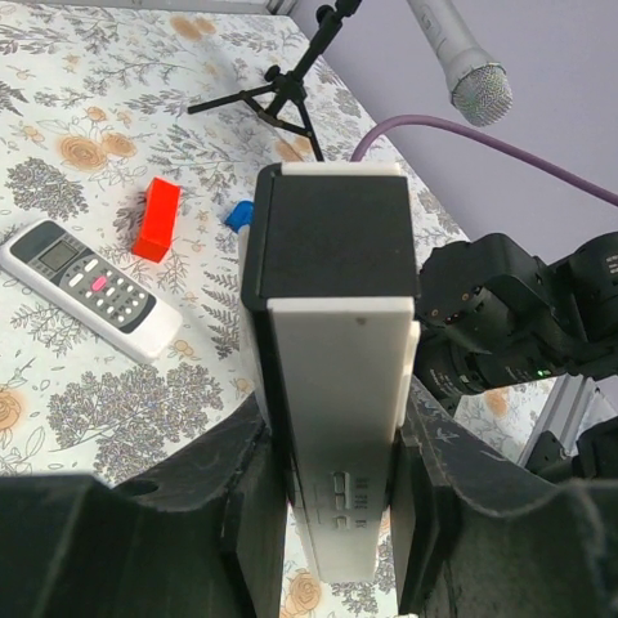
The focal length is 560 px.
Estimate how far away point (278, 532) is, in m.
0.09
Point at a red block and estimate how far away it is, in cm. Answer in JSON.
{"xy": [161, 205], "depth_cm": 48.6}
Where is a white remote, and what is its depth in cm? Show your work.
Pixel: (58, 267)
Edges: (15, 235), (167, 346)
Span in pixels = sqrt((167 - 15)^2 + (346 - 235)^2) = 188 px
Real span: about 13.3 cm
Distance from the camera = focal length * real span / span in pixels = 560 * 13.3 / 188 = 39.6 cm
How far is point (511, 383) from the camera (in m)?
0.39
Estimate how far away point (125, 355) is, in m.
0.42
